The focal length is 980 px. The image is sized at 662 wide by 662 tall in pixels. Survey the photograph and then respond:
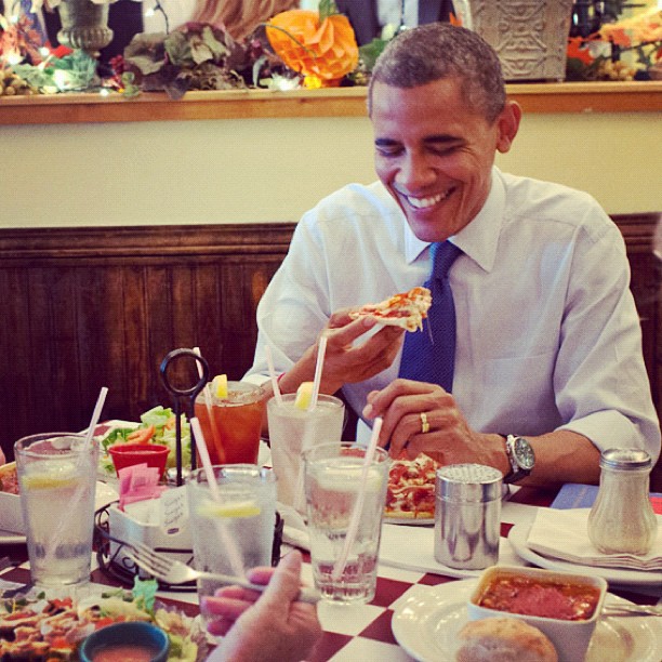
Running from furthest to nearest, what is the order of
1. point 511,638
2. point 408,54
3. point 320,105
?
1. point 320,105
2. point 408,54
3. point 511,638

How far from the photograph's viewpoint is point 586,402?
2037 millimetres

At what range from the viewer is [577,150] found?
10.5 ft

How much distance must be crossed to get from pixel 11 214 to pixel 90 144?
1.22 feet

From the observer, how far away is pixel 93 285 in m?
3.32

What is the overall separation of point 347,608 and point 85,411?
2.36m

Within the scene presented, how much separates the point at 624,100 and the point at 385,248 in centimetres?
126

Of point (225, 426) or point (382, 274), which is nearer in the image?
point (225, 426)

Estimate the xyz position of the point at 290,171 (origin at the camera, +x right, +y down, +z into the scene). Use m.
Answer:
(-0.13, -0.53, 3.25)

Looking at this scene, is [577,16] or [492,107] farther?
[577,16]

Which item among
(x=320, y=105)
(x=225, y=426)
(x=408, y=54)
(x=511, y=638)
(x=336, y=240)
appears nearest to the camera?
(x=511, y=638)

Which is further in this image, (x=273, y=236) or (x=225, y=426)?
(x=273, y=236)

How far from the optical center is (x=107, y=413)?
3395mm

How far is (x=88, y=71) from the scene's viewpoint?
10.8 ft

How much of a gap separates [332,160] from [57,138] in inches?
36.5

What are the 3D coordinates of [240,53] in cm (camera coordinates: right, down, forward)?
(-30, -91, 321)

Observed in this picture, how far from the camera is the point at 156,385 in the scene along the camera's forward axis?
3.37 m

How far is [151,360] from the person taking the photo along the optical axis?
335 cm

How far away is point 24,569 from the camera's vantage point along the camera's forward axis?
1.35m

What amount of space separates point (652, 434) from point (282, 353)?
850mm

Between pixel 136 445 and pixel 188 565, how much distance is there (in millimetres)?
431

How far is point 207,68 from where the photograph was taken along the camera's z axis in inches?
127

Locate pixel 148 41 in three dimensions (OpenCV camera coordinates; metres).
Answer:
(-0.59, -0.94, 3.19)
